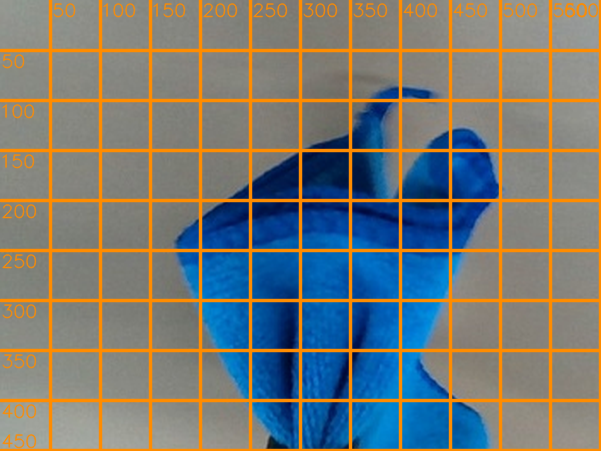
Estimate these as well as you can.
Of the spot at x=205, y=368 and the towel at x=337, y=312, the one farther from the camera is the spot at x=205, y=368.
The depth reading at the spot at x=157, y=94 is 0.322 meters.
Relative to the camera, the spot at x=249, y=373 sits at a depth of 0.150 meters.
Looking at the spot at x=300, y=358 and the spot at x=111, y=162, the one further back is the spot at x=111, y=162.
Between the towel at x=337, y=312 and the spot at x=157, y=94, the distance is 0.210 meters.
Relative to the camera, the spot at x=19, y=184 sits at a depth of 0.364 meters.
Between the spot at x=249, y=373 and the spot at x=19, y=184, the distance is 0.260 meters.
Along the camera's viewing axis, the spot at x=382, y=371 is 0.146 meters out.
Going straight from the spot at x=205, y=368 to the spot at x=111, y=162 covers 0.125 meters.
